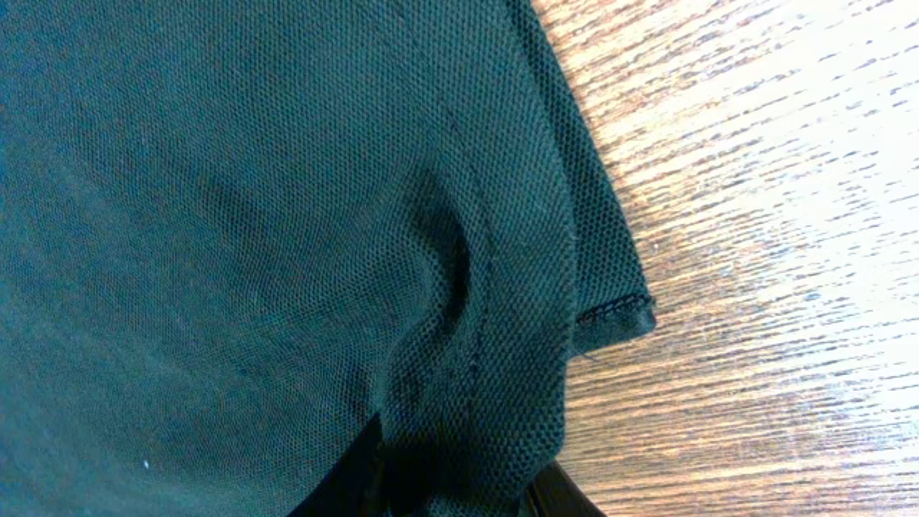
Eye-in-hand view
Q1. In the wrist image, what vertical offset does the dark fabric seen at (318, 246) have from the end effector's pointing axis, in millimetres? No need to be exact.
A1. up: 34 millimeters

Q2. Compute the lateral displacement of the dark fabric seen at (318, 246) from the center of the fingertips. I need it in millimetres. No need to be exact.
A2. left: 27 millimeters

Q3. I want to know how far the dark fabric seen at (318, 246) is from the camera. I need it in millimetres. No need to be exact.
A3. 94 millimeters

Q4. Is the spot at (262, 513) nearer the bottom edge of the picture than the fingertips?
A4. yes

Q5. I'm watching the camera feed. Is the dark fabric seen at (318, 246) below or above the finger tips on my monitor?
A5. above

